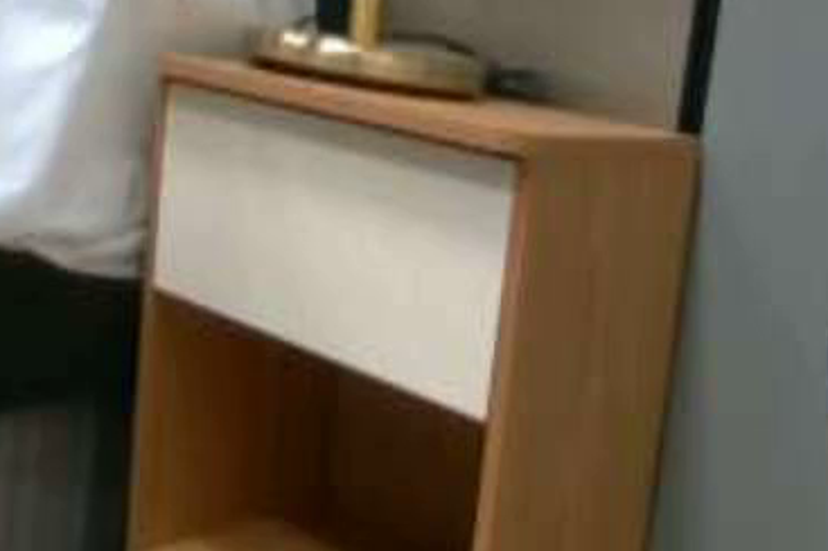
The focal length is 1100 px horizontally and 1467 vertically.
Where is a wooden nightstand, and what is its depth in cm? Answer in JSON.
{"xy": [409, 310], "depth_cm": 80.1}
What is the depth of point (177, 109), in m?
0.951
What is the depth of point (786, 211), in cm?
90.4
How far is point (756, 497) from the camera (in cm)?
93.5
